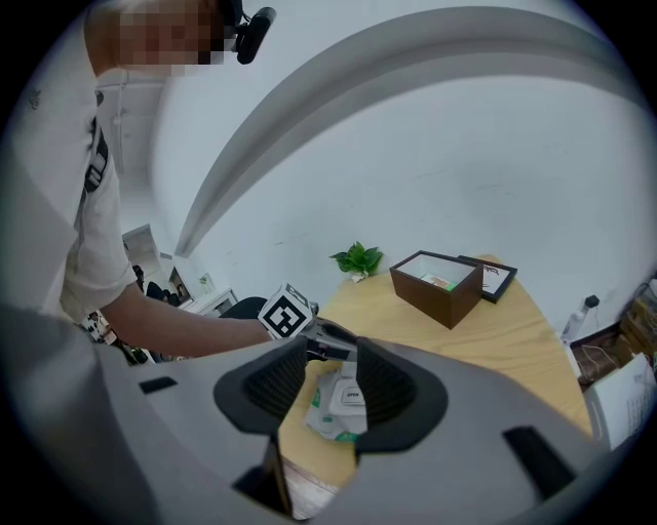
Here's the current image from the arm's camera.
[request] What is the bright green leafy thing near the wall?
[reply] A small potted plant
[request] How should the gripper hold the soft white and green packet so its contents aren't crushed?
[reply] Gently, with a light squeeze
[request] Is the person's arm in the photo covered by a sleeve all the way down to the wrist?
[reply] No, the forearm is bare
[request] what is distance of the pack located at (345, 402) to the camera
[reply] The pack located at (345, 402) sits about 0.20 metres away.
